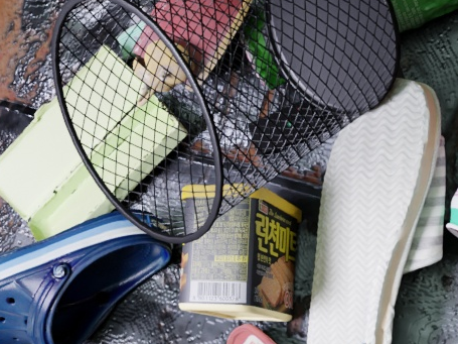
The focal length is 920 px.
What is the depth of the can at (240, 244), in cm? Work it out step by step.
Endpoints: (257, 189), (257, 321)
True span ≈ 11.3 cm
Span in pixels = 321 - 189 = 132 px
Depth = focal length * true span / span in pixels = 920 * 11.3 / 132 = 78.8 cm
